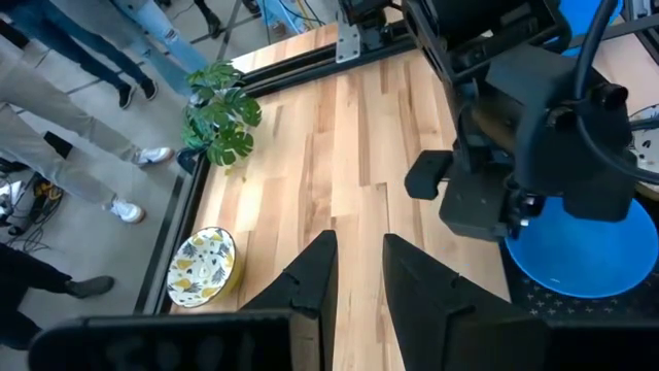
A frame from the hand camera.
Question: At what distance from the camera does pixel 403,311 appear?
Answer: 8.2 centimetres

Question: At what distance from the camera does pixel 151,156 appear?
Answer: 226.8 centimetres

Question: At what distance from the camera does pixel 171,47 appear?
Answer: 227.4 centimetres

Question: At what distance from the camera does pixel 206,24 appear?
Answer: 320.8 centimetres

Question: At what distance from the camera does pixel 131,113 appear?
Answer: 281.1 centimetres

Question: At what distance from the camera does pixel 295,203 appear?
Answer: 54.3 centimetres

